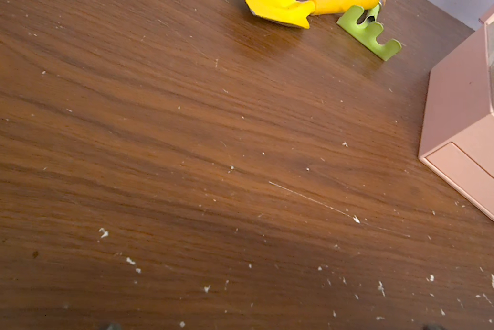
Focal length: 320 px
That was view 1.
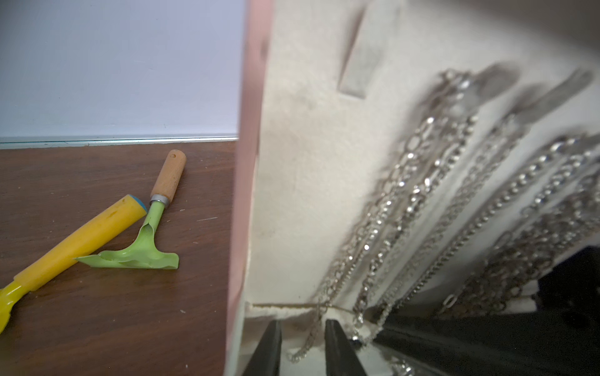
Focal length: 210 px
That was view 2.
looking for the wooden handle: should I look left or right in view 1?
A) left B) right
B) right
